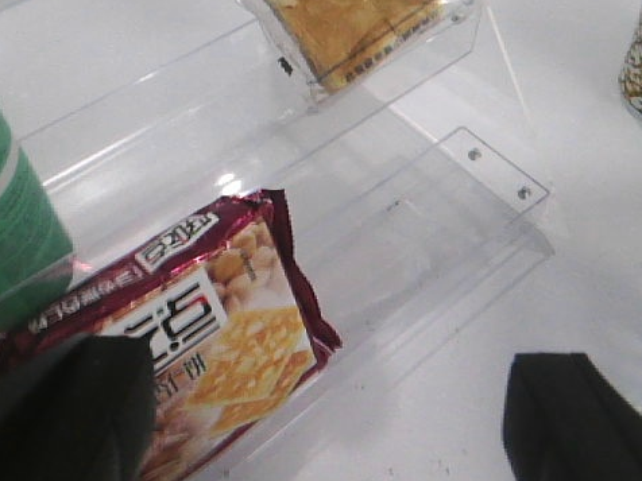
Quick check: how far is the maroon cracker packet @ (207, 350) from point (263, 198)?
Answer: About 7.5 centimetres.
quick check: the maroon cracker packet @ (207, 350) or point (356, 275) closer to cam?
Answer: I'd say the maroon cracker packet @ (207, 350).
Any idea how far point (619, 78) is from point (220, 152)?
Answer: Best guess: 31.8 centimetres.
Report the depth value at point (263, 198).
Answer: It's 31.0 centimetres away.
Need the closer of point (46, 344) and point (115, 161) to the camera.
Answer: Should be point (46, 344).
